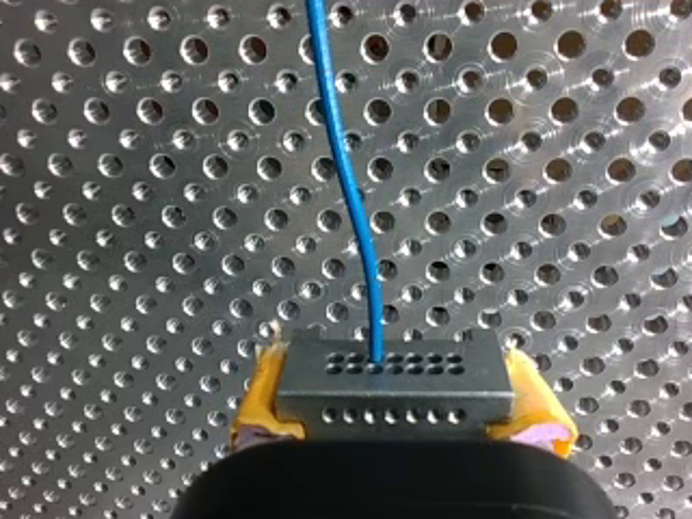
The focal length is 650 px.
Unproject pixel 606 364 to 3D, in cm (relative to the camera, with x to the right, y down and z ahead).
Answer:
(10.2, 4.1, 24.9)

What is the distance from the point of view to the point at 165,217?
0.255m

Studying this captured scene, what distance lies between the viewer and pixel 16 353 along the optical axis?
0.307m

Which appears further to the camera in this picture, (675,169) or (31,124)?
(31,124)

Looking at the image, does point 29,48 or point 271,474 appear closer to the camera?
point 271,474

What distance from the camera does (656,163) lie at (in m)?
0.209

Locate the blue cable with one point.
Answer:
(349, 184)

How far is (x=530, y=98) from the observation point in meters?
0.207

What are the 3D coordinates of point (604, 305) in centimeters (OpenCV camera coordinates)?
(9.6, 1.7, 23.7)

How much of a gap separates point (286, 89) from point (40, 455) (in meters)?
0.231

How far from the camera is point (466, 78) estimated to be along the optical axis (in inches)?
8.31

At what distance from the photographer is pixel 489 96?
8.26 inches

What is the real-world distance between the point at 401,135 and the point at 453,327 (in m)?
0.080

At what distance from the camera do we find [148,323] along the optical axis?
28.0cm

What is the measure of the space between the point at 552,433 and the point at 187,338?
0.191 meters

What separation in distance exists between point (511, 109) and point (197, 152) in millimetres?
111

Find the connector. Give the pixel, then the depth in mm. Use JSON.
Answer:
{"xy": [396, 388], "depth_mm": 122}

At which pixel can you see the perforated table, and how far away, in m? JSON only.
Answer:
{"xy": [626, 217], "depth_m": 0.220}

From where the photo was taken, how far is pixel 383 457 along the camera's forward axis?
9.1 centimetres

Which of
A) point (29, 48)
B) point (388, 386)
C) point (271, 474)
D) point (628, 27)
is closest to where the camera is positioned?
point (271, 474)
